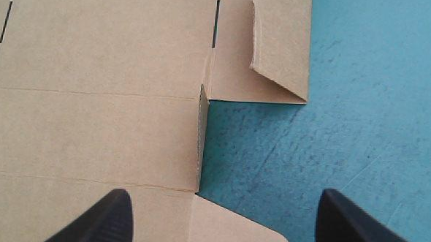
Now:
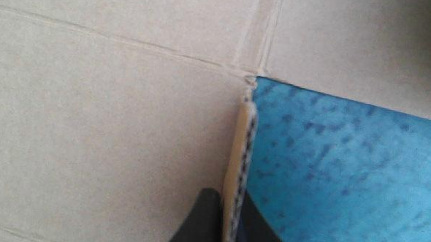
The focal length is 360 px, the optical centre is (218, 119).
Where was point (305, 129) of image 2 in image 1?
[233, 111]
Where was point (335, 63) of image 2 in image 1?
[237, 85]
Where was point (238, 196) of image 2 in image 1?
on the gripper
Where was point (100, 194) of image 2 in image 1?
[159, 161]
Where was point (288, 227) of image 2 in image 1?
[237, 150]
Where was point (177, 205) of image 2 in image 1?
[191, 155]
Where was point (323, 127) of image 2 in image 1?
[240, 109]
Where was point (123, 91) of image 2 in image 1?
[160, 118]
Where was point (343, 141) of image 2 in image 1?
[249, 112]
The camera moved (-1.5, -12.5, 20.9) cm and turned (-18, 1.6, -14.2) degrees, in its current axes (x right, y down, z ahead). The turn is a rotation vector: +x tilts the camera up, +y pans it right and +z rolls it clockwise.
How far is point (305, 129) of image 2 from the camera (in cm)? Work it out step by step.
In image 1: (233, 111)
Lens distortion: small
Corrected for the turn = (233, 111) rotated by (18, -1.6, 14.2) degrees = (240, -3)
Disparity in y = -3 - 129 = -132 px
Pixels from centre = -3 - 119 = -122 px
Depth = (focal length · move down - pixels from centre · move ahead) / disparity = (360 · (-12.5) - (-122) · 20.9) / (-132) = (-4500 - (-2549.8)) / (-132) = -1950.2 / (-132) = 14.8 cm
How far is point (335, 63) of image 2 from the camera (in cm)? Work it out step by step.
In image 1: (237, 85)
Lens distortion: small
Corrected for the turn = (237, 85) rotated by (18, -1.6, 14.2) degrees = (251, -30)
Disparity in y = -30 - 63 = -93 px
Pixels from centre = -30 - 119 = -149 px
Depth = (focal length · move down - pixels from centre · move ahead) / disparity = (360 · (-12.5) - (-149) · 20.9) / (-93) = (-4500 - (-3114.1)) / (-93) = -1385.9 / (-93) = 14.9 cm
